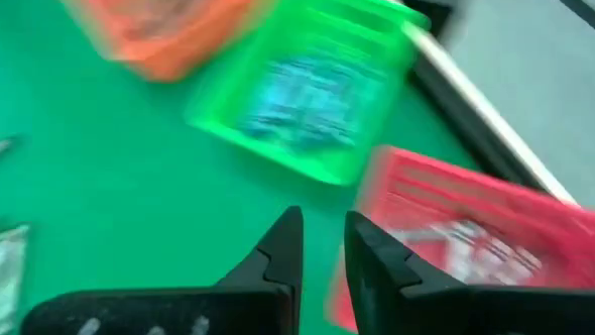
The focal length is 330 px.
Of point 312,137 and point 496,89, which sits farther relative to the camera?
point 496,89

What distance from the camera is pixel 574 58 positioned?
1.25 meters

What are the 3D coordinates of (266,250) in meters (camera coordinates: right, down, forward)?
(-0.007, 0.019, 0.073)

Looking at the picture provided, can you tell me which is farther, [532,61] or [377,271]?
[532,61]

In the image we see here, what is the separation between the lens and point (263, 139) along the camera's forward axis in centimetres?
26.3

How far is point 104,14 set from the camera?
0.992 ft

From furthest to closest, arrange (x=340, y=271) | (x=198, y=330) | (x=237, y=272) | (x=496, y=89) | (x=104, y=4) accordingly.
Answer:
(x=496, y=89), (x=104, y=4), (x=340, y=271), (x=237, y=272), (x=198, y=330)

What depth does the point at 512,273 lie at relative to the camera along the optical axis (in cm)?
21.7

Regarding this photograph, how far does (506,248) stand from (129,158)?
0.976ft

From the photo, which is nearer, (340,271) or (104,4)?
(340,271)

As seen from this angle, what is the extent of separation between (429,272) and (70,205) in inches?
11.43

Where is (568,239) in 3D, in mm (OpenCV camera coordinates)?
(168, 45, 203)

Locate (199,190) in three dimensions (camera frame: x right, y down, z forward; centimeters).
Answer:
(-7.9, 1.8, 26.0)

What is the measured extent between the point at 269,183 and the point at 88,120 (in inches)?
7.13

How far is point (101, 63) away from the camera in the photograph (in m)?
0.32

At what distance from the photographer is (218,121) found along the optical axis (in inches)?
9.94

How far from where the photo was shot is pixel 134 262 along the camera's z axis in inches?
9.46

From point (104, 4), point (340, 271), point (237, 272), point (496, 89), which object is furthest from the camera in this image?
point (496, 89)

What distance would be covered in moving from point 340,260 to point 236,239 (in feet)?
0.26

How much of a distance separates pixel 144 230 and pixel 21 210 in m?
0.11

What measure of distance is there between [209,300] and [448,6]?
0.78 metres

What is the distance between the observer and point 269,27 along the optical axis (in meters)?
0.28

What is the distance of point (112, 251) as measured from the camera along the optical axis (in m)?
0.24
